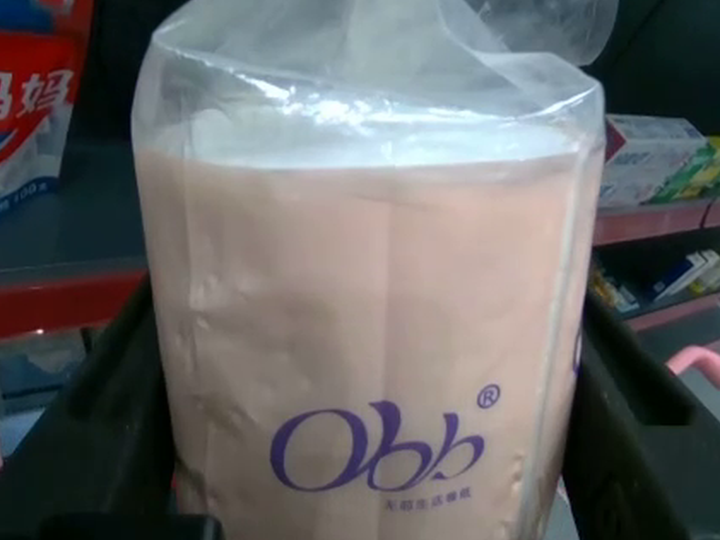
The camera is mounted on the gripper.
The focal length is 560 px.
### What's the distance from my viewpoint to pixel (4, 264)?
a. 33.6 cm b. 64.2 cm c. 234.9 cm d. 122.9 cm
a

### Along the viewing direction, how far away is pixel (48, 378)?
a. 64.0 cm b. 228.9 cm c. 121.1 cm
a

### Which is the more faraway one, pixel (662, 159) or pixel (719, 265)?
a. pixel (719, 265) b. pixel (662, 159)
a

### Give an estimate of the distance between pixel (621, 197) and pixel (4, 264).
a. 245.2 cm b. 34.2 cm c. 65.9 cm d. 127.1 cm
c

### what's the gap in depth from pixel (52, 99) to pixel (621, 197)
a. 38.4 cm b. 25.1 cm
a

